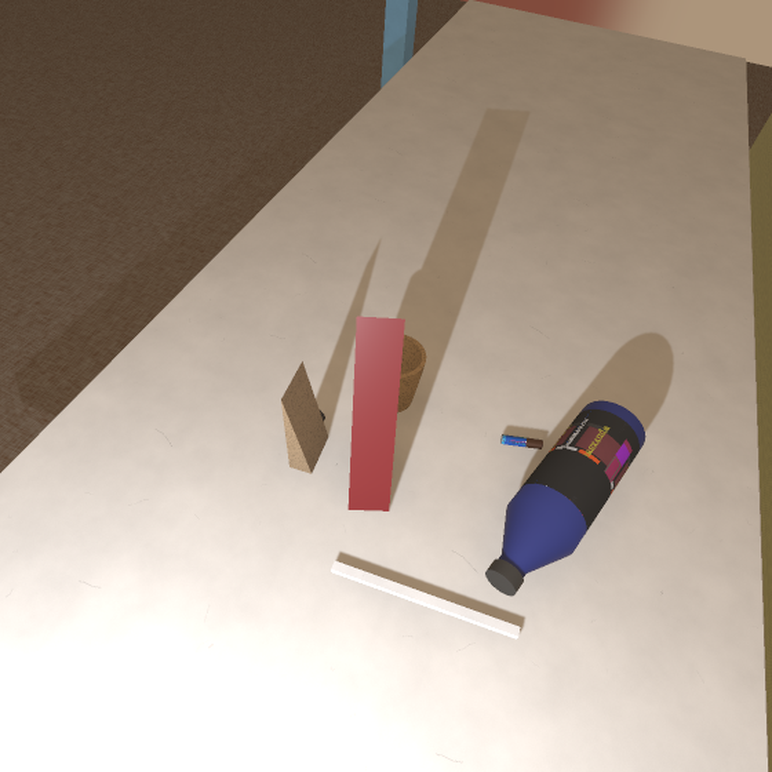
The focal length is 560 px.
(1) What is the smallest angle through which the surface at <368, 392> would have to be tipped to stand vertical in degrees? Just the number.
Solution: 25
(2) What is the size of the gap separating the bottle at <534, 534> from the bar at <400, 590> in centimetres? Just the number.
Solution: 2
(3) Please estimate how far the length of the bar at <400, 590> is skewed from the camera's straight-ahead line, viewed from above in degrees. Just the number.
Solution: 76
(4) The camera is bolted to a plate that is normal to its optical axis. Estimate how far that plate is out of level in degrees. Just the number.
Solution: 39
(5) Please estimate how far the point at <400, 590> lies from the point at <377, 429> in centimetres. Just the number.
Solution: 14
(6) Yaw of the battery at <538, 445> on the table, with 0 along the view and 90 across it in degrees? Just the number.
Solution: 88
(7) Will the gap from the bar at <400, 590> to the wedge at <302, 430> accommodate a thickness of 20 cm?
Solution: no
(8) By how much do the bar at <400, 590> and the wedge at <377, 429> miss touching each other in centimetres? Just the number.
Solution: 6
